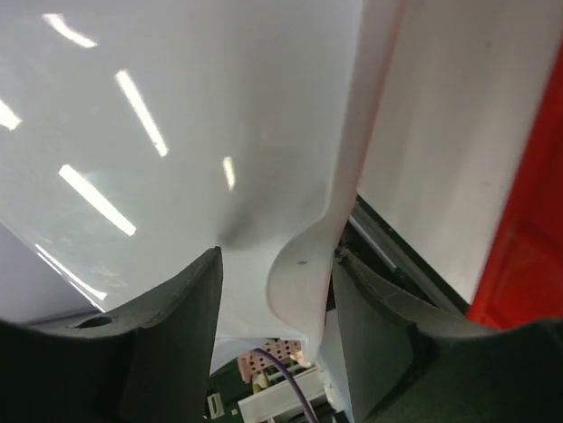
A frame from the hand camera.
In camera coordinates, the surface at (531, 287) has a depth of 0.114 m.
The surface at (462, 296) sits 0.268 m from the camera.
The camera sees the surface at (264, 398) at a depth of 3.424 m.
